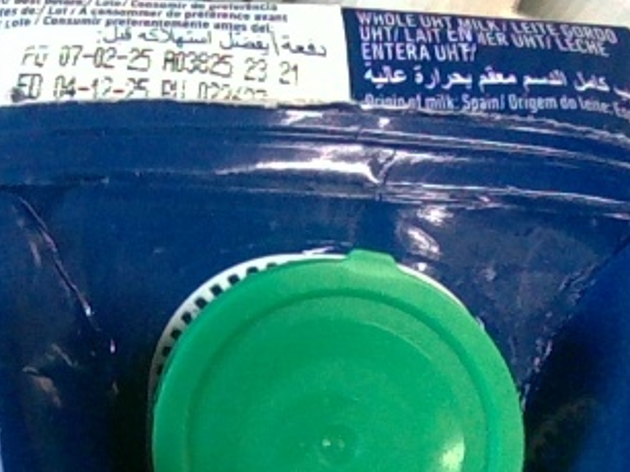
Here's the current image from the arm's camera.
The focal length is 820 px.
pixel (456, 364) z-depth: 0.07 metres
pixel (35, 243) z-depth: 0.07 metres
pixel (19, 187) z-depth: 0.07 metres
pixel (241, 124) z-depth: 0.08 metres
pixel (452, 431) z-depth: 0.07 metres
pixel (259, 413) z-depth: 0.06 metres
